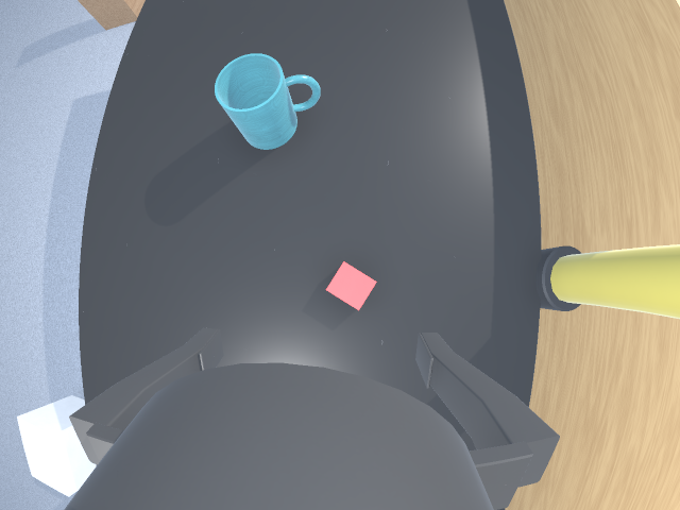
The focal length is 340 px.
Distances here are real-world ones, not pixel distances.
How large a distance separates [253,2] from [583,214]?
67.7 cm

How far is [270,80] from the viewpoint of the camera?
0.373m

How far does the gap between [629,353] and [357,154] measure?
0.485 metres

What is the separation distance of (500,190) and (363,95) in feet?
0.747

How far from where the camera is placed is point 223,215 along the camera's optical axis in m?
0.421

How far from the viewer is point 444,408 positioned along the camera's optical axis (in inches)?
15.65

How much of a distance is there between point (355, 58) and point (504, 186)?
10.92 inches

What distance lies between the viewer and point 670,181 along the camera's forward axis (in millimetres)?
278

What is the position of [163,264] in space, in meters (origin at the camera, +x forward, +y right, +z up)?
(0.419, -0.242, -0.012)

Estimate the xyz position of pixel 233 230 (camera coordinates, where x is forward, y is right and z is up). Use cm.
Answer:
(42.0, -13.7, 3.2)

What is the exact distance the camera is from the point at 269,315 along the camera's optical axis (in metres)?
0.411

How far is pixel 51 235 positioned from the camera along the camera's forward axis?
3.956ft

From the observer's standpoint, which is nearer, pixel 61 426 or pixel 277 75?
pixel 277 75

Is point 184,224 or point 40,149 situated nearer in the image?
point 184,224

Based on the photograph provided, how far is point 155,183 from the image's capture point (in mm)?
427

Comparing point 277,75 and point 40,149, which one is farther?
point 40,149

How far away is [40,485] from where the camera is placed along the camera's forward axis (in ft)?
3.656

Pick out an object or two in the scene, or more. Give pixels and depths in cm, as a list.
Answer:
- mug (254, 88): 38.9 cm
- block (351, 286): 38.4 cm
